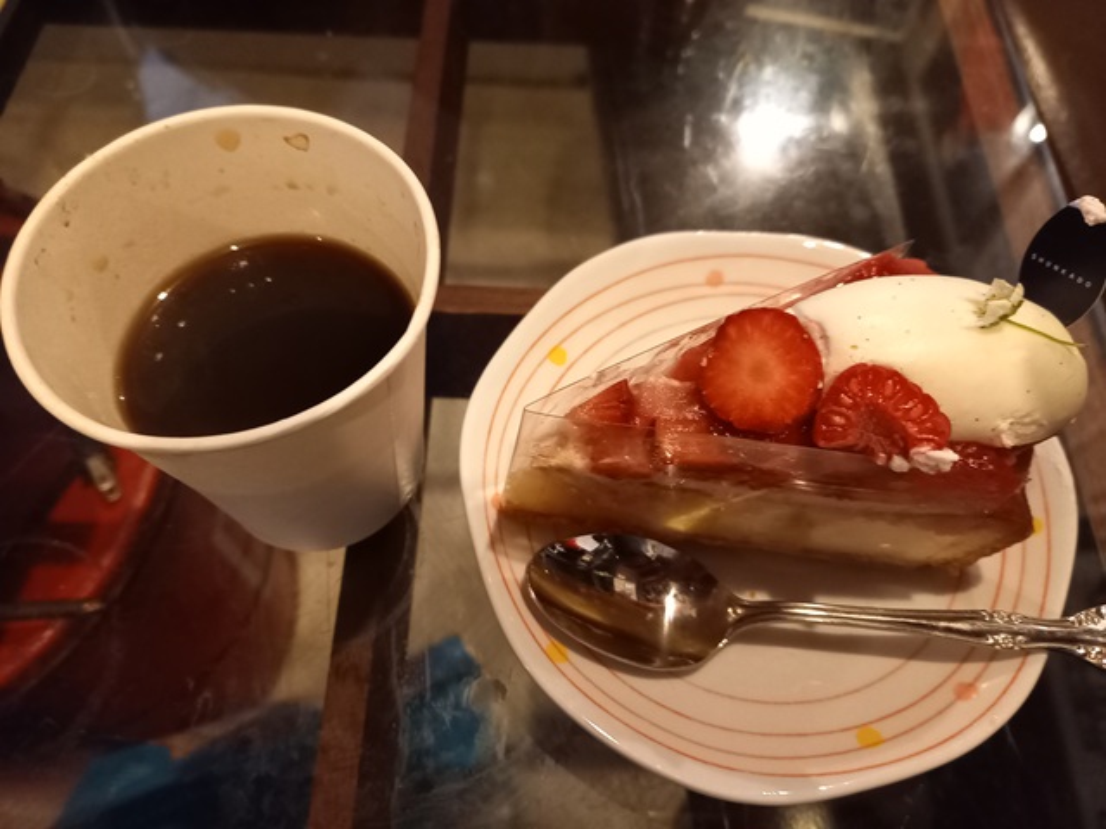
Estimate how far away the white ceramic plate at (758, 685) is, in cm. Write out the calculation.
Edges: (466, 517), (1078, 517)
True size: about 17.0 cm
Size in pixels = 1078 - 466 = 612 px
Focal length: about 800 px
Depth = focal length * true size / size in pixels = 800 * 17.0 / 612 = 22.2 cm
